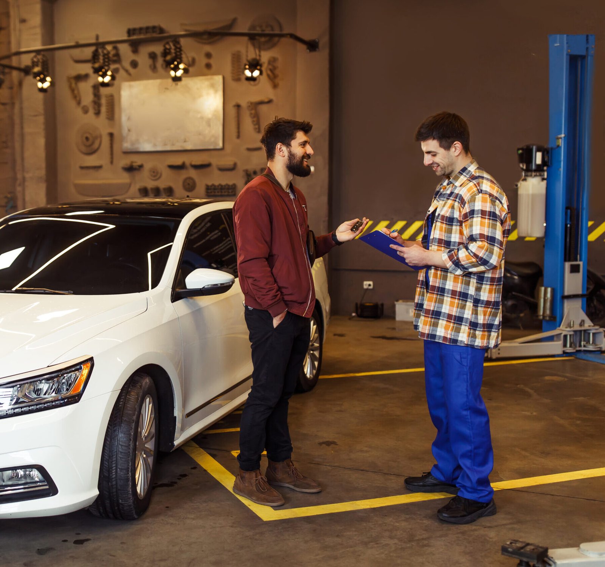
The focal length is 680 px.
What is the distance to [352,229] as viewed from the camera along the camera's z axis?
3.31 m

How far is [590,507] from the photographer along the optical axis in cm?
319

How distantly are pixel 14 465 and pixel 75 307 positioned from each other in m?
0.77

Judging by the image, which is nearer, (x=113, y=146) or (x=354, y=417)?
(x=354, y=417)

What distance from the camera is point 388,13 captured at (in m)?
8.96

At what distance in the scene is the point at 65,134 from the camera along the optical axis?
10805 mm

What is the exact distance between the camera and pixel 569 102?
6.68 meters

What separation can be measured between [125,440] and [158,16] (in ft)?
28.9

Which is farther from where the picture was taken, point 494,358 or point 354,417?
point 494,358

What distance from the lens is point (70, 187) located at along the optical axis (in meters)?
10.8

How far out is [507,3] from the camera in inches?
332

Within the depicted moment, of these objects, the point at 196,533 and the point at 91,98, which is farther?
the point at 91,98

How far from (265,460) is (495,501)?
128 cm

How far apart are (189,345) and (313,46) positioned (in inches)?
267

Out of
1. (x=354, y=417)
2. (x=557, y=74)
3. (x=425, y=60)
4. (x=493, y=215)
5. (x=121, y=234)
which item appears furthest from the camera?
(x=425, y=60)

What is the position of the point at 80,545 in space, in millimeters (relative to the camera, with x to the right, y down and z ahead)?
(-908, 1070, 2775)

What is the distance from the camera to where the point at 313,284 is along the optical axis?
10.4ft

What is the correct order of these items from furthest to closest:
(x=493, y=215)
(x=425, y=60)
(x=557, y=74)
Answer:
(x=425, y=60) > (x=557, y=74) > (x=493, y=215)

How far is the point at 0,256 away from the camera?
3672mm

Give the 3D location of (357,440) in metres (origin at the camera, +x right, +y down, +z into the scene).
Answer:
(0.34, 0.96, 4.15)

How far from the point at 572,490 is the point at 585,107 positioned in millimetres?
4464

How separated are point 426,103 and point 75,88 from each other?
552 cm

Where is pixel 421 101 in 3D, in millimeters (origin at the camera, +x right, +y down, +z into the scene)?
(1567, -2392, 8922)
